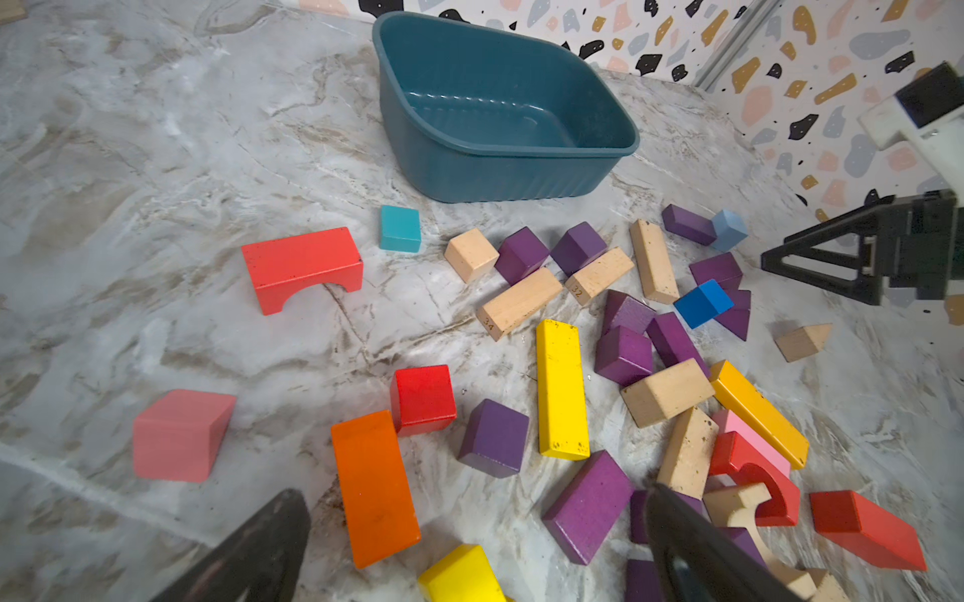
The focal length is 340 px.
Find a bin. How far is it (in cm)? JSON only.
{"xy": [500, 171], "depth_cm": 26.7}
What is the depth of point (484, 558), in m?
0.156
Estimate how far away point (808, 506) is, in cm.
26.9
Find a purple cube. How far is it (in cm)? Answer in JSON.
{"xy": [492, 438], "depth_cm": 18.8}
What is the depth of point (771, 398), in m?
0.313
